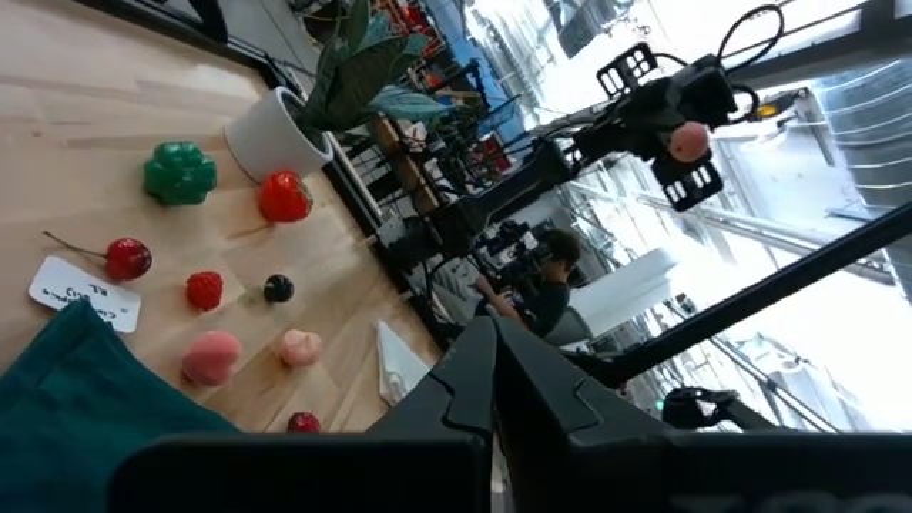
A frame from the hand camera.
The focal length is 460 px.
If I put my fingers on the right side of the white tag seen at 64,284, from the camera's view, are they between the white tag seen at 64,284 and the small red tomato seen at 287,200? -> Yes.
Which should a helper touch first if told to work through the objects from right to left in this photo, the small red tomato seen at 287,200 or the white tag seen at 64,284? -> The small red tomato.
If an ultrasonic sensor beside the lens pinged both, which echo would return first: the small red tomato seen at 287,200 or the white tag seen at 64,284? -> The white tag.
If this photo were flipped upside down, would the small red tomato seen at 287,200 appear above the white tag seen at 64,284? -> No.
